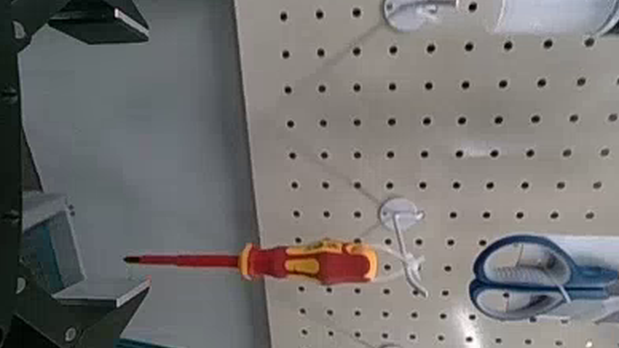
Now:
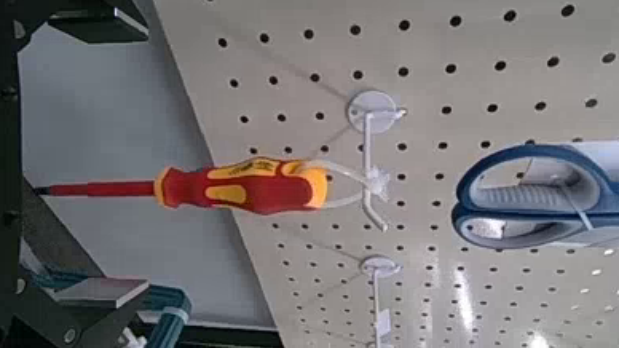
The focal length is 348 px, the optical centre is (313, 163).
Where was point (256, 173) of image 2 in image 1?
[327, 250]
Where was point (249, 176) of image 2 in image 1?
[321, 252]
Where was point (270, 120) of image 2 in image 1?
[317, 215]
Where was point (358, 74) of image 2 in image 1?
[389, 185]
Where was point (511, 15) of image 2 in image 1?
[495, 152]
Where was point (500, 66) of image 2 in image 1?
[490, 185]
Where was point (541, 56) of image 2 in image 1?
[517, 180]
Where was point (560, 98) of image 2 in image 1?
[533, 210]
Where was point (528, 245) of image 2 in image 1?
[526, 316]
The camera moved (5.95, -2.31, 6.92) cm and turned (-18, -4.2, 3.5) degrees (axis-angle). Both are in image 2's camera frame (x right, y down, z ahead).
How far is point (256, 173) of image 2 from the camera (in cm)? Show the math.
Same point in image 1: (327, 250)
Lens distortion: small
Without the rotation = (327, 250) rotated by (18, 4.2, -3.5) degrees = (354, 137)
Parallax in x = 354 - 256 = 98 px
Pixels from centre = 354 - 313 = 41 px
Depth = (focal length * move right - pixels from centre * move ahead) / parallax = (348 * 5.95 - 41 * 6.92) / 98 = (2070.6 - 283.72) / 98 = 1786.88 / 98 = 18.2 cm
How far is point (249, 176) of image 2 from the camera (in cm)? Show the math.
Same point in image 1: (321, 252)
Lens distortion: small
Without the rotation = (321, 252) rotated by (18, 4.2, -3.5) degrees = (348, 140)
Parallax in x = 348 - 249 = 99 px
Pixels from centre = 348 - 313 = 35 px
Depth = (focal length * move right - pixels from centre * move ahead) / parallax = (348 * 5.95 - 35 * 6.92) / 99 = (2070.6 - 242.2) / 99 = 1828.4 / 99 = 18.5 cm
